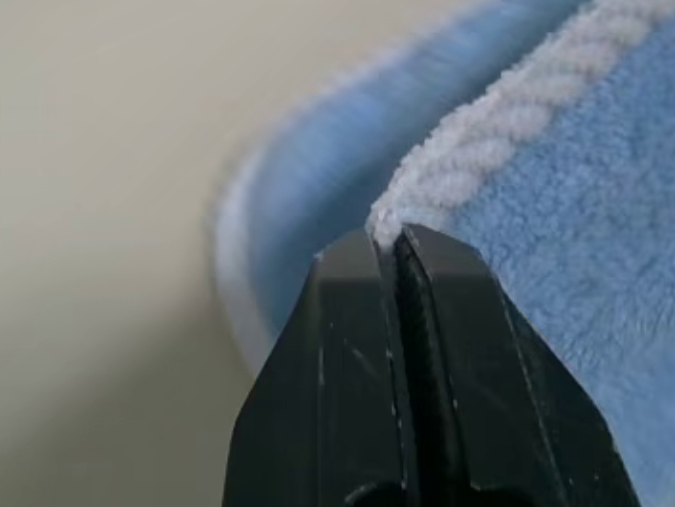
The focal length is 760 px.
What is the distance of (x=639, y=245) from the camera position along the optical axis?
0.385ft

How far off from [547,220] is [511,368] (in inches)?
1.94

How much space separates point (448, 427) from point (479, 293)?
16 millimetres

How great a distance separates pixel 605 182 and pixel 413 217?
3.7 cm

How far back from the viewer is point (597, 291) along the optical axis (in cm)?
11.5

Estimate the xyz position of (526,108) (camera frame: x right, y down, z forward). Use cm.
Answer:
(2.8, -2.2, 11.1)

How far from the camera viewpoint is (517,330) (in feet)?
0.24

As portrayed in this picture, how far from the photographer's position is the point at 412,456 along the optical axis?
0.06 meters

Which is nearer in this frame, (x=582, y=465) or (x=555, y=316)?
(x=582, y=465)

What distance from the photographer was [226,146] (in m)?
0.21

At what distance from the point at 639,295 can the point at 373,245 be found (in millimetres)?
49

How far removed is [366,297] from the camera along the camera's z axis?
77 mm

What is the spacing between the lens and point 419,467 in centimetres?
6.9

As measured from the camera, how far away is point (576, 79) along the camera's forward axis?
0.376ft

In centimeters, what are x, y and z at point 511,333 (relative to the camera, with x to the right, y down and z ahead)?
(1.6, 0.7, 7.2)

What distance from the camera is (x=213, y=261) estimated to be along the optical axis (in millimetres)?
188

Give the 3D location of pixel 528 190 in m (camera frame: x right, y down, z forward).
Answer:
(0.028, -0.009, 0.112)

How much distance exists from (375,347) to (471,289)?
0.01m
